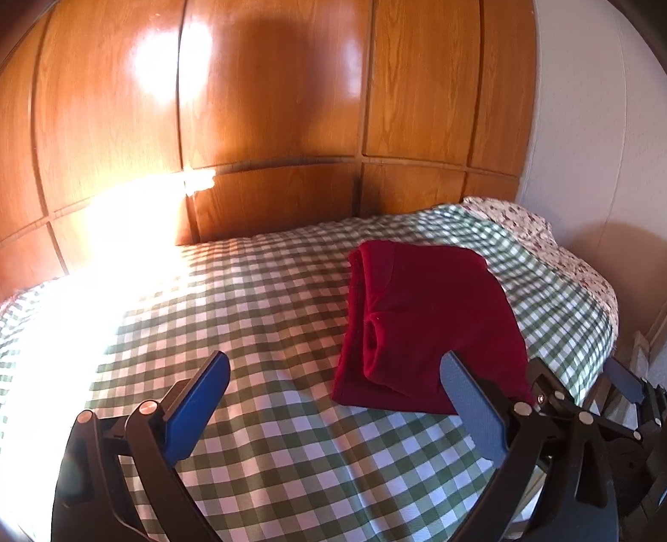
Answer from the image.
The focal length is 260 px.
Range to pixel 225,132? 16.7 in
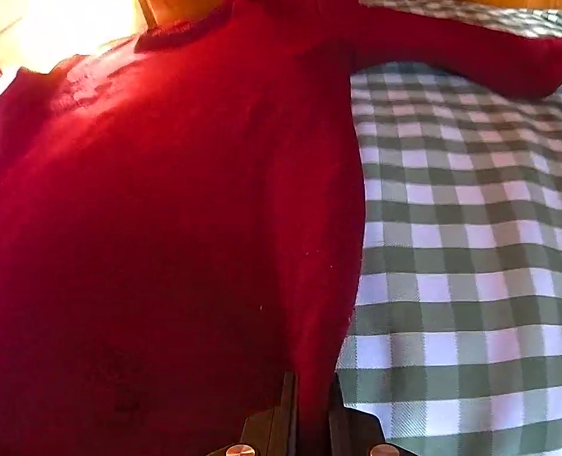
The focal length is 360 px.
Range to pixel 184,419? 4.8 in
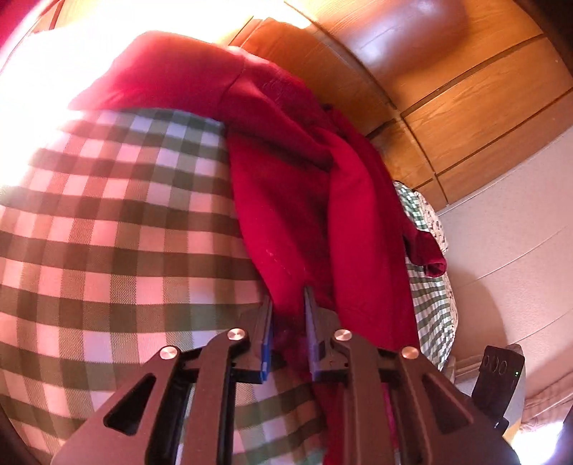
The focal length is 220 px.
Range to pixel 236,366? 2.7 in
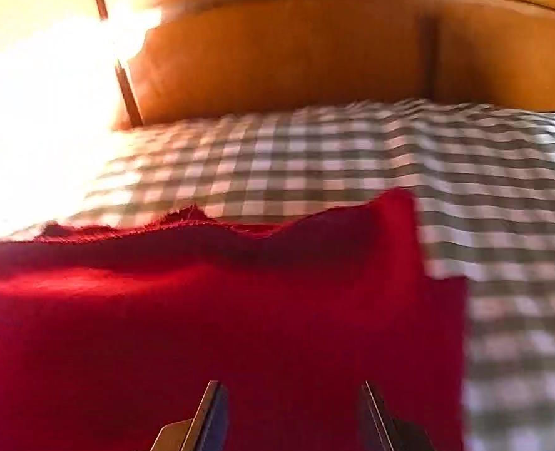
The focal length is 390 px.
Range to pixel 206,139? 14.9 in
